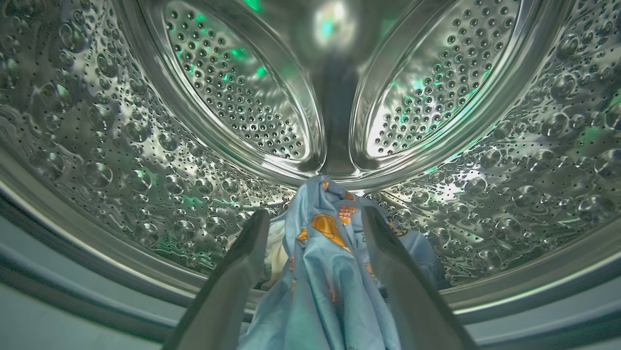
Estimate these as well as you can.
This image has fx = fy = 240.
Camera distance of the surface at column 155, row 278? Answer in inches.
6.4 inches
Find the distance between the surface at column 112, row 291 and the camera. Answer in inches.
5.8 inches
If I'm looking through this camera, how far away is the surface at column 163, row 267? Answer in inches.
6.7 inches
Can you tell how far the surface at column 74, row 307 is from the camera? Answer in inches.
5.1 inches
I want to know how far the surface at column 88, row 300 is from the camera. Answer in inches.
5.4 inches
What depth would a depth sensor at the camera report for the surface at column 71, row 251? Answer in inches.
5.6 inches
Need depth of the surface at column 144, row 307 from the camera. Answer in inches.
5.9 inches
